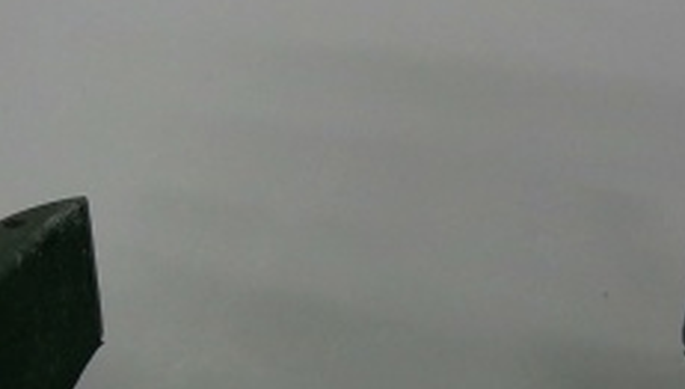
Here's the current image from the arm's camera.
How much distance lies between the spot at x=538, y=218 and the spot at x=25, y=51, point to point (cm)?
Best guess: 13.2 cm.
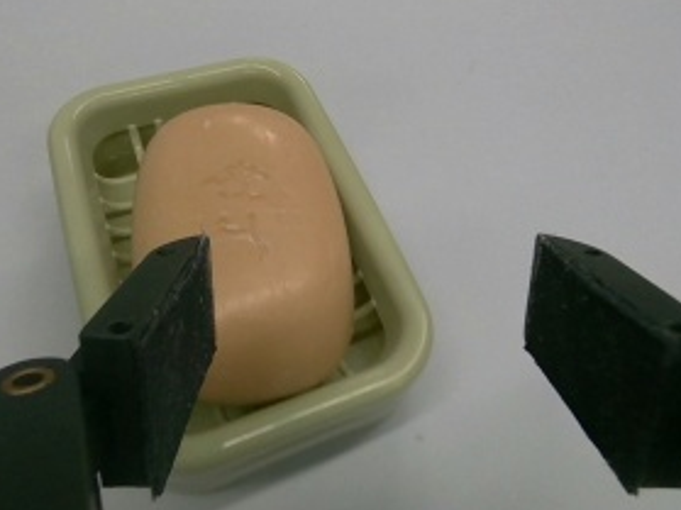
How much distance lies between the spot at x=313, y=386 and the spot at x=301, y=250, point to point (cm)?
Best guess: 3.5 cm.
